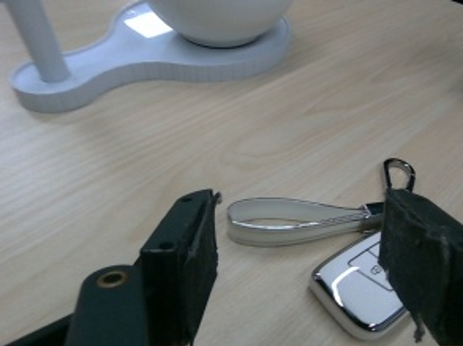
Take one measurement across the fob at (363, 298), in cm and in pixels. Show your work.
Physical size ≈ 3.9 cm
Endpoints: (340, 251), (381, 333)
Size in pixels = √((381 - 340)² + (333 - 251)²) = 92 px
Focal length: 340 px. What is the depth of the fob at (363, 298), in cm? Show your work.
Depth = focal length · physical size / size in pixels = 340 · 3.9 / 92 = 14.4 cm
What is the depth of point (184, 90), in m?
0.271
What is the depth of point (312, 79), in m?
0.294
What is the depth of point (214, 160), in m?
0.223
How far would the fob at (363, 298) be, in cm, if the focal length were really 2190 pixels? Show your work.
Depth = focal length · physical size / size in pixels = 2190 · 3.9 / 92 = 92.8 cm
